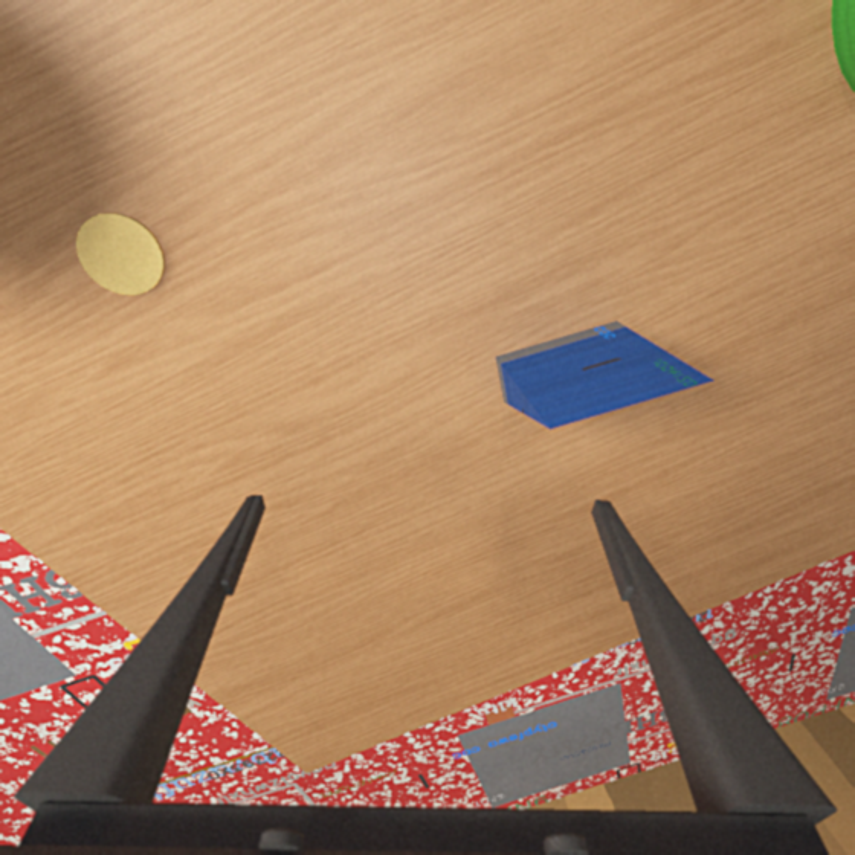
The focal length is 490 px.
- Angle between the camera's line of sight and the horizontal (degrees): 59 degrees
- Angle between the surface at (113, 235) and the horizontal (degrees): 0 degrees
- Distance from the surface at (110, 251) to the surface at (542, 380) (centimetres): 15 centimeters
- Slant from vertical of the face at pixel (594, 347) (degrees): 0 degrees
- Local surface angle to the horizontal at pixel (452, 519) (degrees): 0 degrees
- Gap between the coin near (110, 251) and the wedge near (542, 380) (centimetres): 12 centimeters
